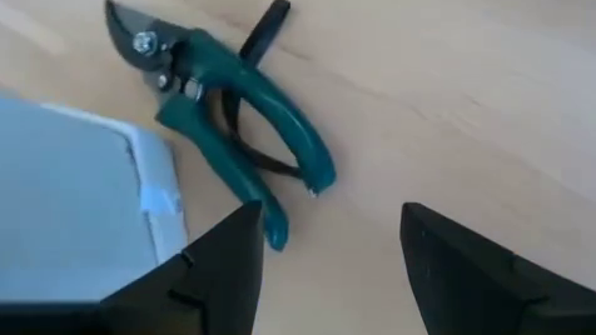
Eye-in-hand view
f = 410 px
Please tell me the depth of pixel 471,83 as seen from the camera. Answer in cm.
16 centimeters
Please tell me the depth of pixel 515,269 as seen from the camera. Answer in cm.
7 centimeters
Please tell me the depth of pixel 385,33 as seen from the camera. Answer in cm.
17 centimeters
